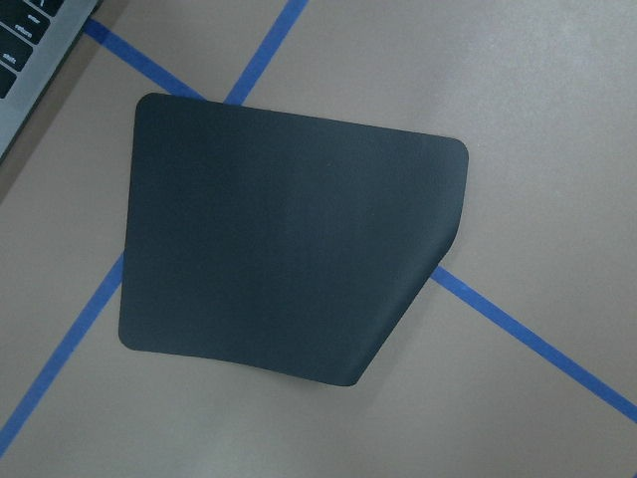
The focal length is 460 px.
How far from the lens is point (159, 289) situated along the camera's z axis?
0.294 meters

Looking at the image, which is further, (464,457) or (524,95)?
(464,457)

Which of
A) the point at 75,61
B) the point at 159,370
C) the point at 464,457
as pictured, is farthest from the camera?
the point at 464,457

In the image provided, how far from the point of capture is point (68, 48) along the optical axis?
264mm

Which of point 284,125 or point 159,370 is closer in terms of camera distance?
point 284,125

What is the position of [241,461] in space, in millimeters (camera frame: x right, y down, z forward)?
(-53, 154, 316)

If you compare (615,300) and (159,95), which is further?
(615,300)

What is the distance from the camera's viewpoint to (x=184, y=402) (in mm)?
307

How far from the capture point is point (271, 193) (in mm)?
288

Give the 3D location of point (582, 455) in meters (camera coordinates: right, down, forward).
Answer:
(0.190, 0.157, 0.329)

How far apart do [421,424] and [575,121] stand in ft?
0.740

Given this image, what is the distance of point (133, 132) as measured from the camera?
280mm

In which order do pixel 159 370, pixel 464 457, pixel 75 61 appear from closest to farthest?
1. pixel 75 61
2. pixel 159 370
3. pixel 464 457

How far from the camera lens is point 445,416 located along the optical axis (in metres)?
0.319

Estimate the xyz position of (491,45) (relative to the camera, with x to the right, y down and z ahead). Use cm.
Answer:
(10.7, -11.9, 28.3)

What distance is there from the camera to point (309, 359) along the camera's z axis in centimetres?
30.0

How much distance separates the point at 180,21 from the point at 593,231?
0.294 meters

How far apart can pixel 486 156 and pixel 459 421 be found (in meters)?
0.182

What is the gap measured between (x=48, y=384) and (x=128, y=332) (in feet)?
0.215

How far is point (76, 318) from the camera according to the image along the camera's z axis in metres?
0.295

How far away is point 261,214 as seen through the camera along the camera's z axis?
0.949ft

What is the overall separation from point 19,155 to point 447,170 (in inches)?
10.39

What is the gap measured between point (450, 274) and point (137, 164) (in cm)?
21.1
